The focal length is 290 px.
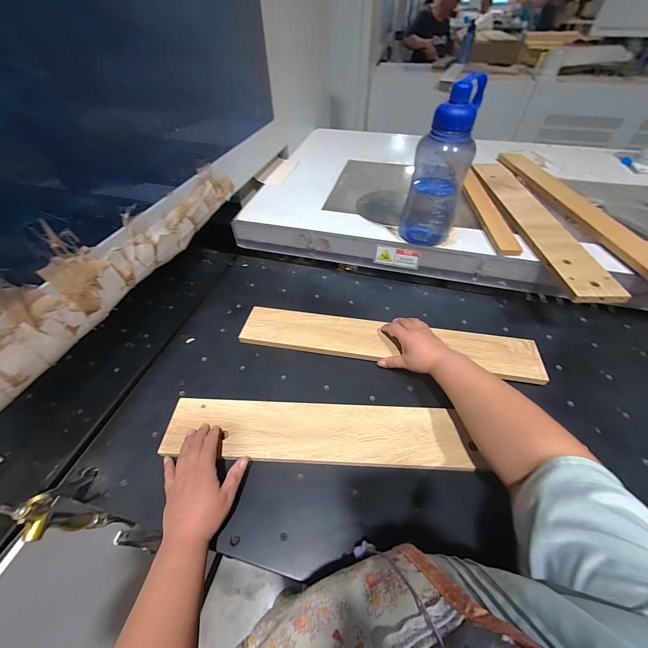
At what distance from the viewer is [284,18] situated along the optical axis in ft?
2.888

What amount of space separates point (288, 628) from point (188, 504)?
0.194 metres

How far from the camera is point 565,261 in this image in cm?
54.1

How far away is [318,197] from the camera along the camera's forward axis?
0.750 meters

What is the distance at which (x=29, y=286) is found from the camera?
321mm

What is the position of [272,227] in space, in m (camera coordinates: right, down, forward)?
(-0.124, -0.230, 0.681)

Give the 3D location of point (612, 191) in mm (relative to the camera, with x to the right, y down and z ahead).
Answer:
(744, -343, 737)

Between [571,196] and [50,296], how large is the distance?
1.036 m

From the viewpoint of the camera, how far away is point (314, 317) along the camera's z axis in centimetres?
59.2

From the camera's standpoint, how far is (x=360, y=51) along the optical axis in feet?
5.278

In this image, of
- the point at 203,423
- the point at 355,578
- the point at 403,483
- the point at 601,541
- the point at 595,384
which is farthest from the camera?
the point at 595,384

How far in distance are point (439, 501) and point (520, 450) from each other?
134 millimetres

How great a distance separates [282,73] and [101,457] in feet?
3.926

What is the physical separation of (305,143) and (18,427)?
112.9 centimetres

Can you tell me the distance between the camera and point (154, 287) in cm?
68.9

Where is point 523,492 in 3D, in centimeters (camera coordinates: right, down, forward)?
(20.3, 17.1, 29.1)

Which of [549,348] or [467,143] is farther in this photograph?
[549,348]

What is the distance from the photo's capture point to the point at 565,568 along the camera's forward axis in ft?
0.701

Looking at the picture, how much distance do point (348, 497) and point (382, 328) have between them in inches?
11.54

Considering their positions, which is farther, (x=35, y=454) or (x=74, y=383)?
(x=74, y=383)

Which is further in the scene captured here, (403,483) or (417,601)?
(403,483)

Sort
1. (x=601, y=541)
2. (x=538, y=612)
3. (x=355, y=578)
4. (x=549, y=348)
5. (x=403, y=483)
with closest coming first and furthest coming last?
1. (x=538, y=612)
2. (x=601, y=541)
3. (x=355, y=578)
4. (x=403, y=483)
5. (x=549, y=348)

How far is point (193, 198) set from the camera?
543 mm
